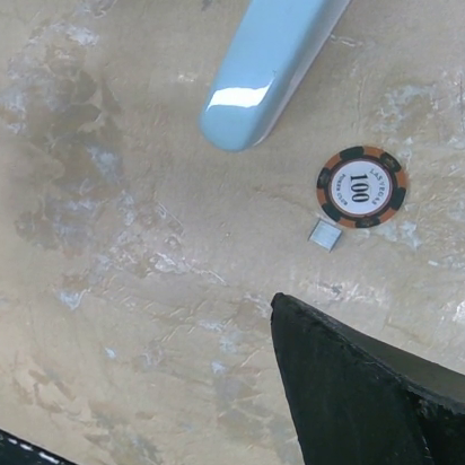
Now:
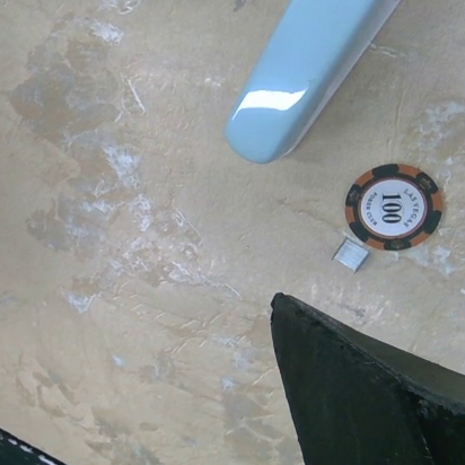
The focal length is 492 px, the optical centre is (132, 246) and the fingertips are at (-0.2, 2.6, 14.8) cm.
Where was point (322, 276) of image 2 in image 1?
[299, 256]
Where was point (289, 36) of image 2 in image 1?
[253, 31]
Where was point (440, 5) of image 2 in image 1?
out of view
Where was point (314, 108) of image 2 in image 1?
[281, 98]
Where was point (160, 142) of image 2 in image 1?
[140, 139]
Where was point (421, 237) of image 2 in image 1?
[389, 214]
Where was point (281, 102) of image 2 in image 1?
[250, 93]
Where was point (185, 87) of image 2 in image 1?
[160, 84]
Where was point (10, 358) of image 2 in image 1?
[6, 358]
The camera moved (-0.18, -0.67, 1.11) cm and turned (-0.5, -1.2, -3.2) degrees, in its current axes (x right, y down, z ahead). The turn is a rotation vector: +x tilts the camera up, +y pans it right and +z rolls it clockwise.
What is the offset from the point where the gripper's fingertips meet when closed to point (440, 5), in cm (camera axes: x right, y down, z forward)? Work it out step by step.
Same point in image 1: out of view, so can't triangulate
Depth ~ 19.7 cm
Right of the camera ~ 12.5 cm
Down from the camera ~ -9.8 cm
From the fingertips = (right, down, depth) - fingertips = (12.5, -9.8, 19.7) - (-0.2, 2.6, 14.8) = (12.7, -12.4, 4.9) cm
Would the fingertips close on that exact spot? no
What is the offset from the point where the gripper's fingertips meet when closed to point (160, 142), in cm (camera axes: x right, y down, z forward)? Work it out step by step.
Same point in image 1: (140, 139)
Lens distortion: small
Corrected for the turn = (140, 139) rotated by (0.5, 1.2, 3.2) degrees = (156, 135)
Disparity in y = 135 - 142 = -7 px, too small to triangulate
Depth ~ 27.3 cm
Right of the camera = (x - centre x) * depth / focal length = (160 - 132) * 27.3 / 492 = 1.6 cm
Down from the camera = (y - centre y) * depth / focal length = (142 - 246) * 27.3 / 492 = -5.8 cm
From the fingertips = (right, down, depth) - fingertips = (1.6, -5.8, 27.3) - (-0.2, 2.6, 14.8) = (1.8, -8.4, 12.5) cm
Would the fingertips close on that exact spot? no
